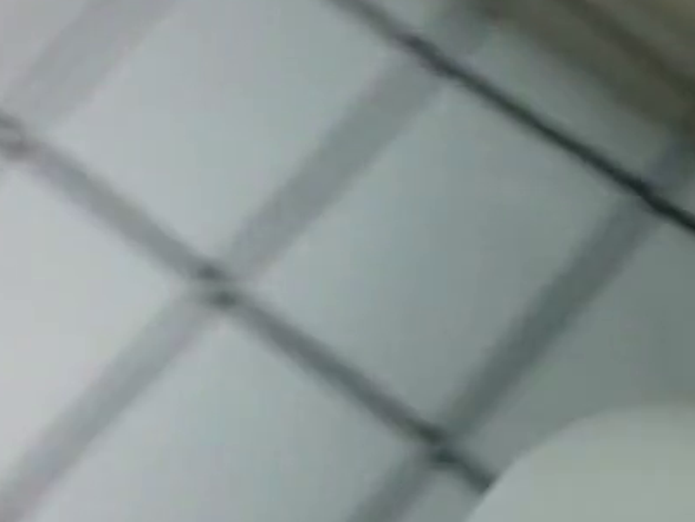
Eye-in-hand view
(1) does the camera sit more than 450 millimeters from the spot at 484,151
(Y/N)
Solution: N.
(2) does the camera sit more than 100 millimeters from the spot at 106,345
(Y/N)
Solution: Y.
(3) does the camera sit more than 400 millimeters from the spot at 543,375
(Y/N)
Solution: N.
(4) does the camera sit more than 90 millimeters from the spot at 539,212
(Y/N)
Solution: Y.
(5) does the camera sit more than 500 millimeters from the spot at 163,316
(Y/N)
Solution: N.
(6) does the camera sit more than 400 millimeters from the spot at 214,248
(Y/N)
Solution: N.
